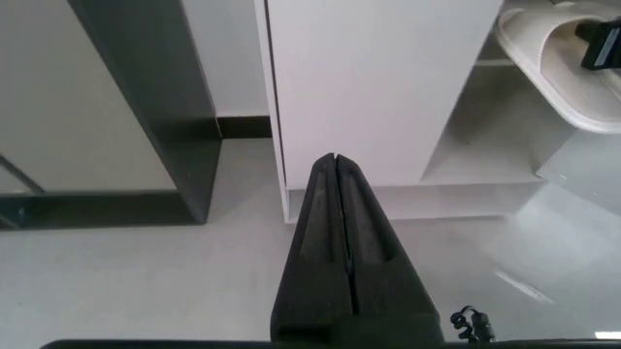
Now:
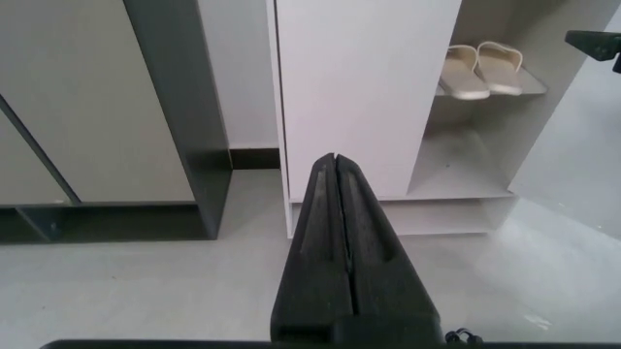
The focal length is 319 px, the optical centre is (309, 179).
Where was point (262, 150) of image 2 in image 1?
[254, 118]
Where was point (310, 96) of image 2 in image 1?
[312, 74]
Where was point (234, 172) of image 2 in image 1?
[223, 141]
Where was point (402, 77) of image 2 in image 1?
[432, 50]
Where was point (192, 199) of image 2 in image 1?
[173, 187]
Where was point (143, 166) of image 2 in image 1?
[109, 154]
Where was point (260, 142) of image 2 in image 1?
[252, 108]
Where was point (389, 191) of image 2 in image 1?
[401, 178]
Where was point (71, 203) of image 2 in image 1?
[33, 192]
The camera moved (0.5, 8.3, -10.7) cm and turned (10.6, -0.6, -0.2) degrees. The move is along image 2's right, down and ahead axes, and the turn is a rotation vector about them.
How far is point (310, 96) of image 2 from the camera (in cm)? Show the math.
Same point in image 1: (312, 74)
Lens distortion: small
Corrected for the turn = (312, 74) rotated by (-10.6, 0.6, 0.2) degrees = (315, 136)
Shift in y = 136 − 96 = 40 px
Pixels from centre = 136 − 179 = -43 px
Depth = (focal length × move down − pixels from centre × move ahead) / shift = (319 × 8.3 − (-43) × (-10.7)) / 40 = (2647.7 − 460.1) / 40 = 2187.6 / 40 = 54.7 cm
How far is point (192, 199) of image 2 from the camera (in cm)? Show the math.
Same point in image 1: (173, 187)
Lens distortion: small
Corrected for the turn = (173, 187) rotated by (-10.6, 0.6, 0.2) degrees = (174, 246)
Shift in y = 246 − 199 = 47 px
Pixels from centre = 246 − 179 = 67 px
Depth = (focal length × move down − pixels from centre × move ahead) / shift = (319 × 8.3 − 67 × (-10.7)) / 47 = (2647.7 − (-716.9)) / 47 = 3364.6 / 47 = 71.6 cm
